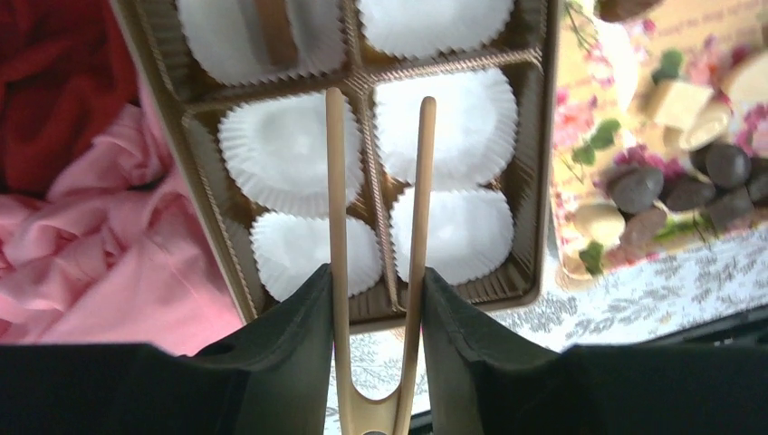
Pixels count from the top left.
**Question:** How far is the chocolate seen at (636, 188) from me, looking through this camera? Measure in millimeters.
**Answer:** 266

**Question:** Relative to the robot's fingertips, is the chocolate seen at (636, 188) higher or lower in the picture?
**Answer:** higher

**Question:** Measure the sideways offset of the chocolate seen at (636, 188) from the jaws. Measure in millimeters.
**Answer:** 174 right

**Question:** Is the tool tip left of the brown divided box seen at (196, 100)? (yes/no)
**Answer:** no

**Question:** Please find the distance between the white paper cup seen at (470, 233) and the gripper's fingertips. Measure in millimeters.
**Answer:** 159

